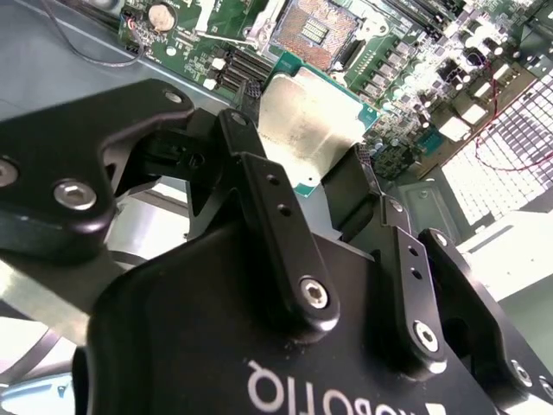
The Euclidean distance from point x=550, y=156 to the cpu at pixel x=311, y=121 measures 0.21m.
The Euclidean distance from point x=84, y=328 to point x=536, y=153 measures 0.30m.
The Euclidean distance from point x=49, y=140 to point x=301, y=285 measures 0.06m.
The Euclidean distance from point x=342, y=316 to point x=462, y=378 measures 0.04m.
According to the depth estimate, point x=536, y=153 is 0.25m from the camera.
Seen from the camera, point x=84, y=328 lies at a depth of 0.06m.
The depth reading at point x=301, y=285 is 0.07m.
